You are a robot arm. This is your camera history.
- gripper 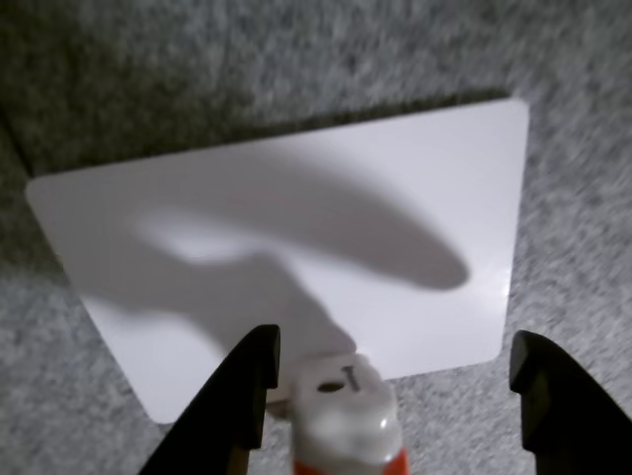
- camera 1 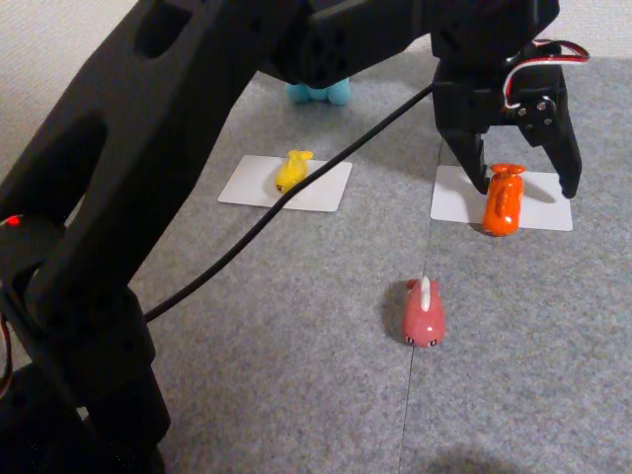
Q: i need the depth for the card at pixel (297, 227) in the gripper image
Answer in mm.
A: 96 mm
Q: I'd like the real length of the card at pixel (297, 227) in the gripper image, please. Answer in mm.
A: 185 mm
